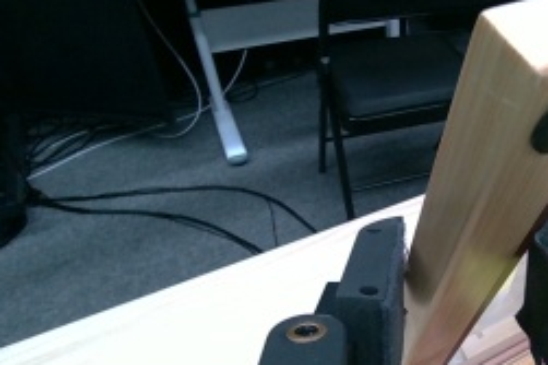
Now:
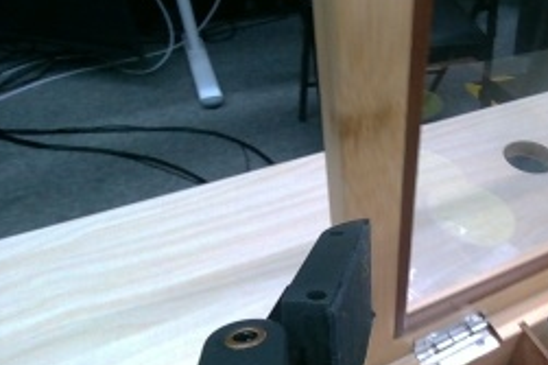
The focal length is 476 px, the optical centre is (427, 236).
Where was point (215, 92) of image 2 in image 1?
[240, 151]
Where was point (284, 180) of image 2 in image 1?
[308, 253]
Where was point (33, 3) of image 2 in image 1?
[78, 83]
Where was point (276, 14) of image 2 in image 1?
[294, 71]
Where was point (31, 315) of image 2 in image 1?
out of view
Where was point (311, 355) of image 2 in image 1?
on the gripper
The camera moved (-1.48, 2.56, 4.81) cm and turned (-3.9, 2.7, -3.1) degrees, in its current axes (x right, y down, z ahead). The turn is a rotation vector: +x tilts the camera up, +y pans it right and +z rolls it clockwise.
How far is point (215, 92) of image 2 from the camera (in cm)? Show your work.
In image 1: (240, 151)
Lens distortion: small
With the camera's turn undone = (240, 151) rotated by (3.9, -2.7, 3.1) degrees = (216, 104)
Shift in y = 104 - 92 = 12 px
Pixels from centre = 104 - 236 = -132 px
Depth = (focal length * move down - pixels from centre * move ahead) / shift = (476 * 2.56 - (-132) * 4.81) / 12 = (1218.56 - (-634.92)) / 12 = 1853.48 / 12 = 154.5 cm
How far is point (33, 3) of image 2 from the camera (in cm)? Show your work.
In image 1: (78, 83)
Lens distortion: small
With the camera's turn undone = (78, 83) rotated by (3.9, -2.7, 3.1) degrees = (43, 19)
Shift in y = 19 - 3 = 16 px
Pixels from centre = 19 - 236 = -217 px
Depth = (focal length * move down - pixels from centre * move ahead) / shift = (476 * 2.56 - (-217) * 4.81) / 16 = (1218.56 - (-1043.77)) / 16 = 2262.33 / 16 = 141.4 cm
